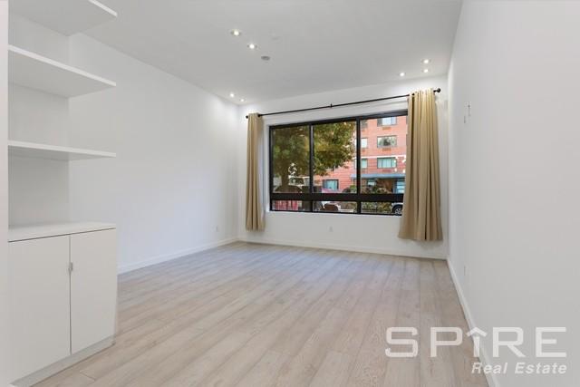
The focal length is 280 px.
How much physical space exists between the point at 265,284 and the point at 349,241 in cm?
219

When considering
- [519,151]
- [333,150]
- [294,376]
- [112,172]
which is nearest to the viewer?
[519,151]

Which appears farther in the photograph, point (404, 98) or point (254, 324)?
point (404, 98)

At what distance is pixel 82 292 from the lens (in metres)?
1.75

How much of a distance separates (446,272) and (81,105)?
4.84 metres

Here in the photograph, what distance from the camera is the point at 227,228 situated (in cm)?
557

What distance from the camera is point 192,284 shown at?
10.4 ft

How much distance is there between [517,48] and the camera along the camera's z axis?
1.17 m

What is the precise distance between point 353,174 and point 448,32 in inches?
97.6

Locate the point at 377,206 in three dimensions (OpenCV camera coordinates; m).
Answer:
(1.51, 0.22, 4.82)

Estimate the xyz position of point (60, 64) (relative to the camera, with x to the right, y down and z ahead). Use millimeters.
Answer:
(-1279, -716, 1555)

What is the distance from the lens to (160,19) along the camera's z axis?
9.43ft

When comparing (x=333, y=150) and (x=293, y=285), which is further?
(x=333, y=150)

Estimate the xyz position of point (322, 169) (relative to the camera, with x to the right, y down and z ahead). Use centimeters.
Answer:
(61, -45, 531)

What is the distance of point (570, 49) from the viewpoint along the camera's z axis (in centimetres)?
78

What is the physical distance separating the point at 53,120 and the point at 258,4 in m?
1.99

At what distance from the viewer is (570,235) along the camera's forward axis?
0.79 metres

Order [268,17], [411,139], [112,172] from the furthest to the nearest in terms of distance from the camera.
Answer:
[411,139], [112,172], [268,17]

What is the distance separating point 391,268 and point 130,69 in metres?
4.38

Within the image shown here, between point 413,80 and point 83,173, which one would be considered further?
point 413,80

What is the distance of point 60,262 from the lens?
1629 mm

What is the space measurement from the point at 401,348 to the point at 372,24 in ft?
9.97

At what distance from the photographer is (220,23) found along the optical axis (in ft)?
9.70
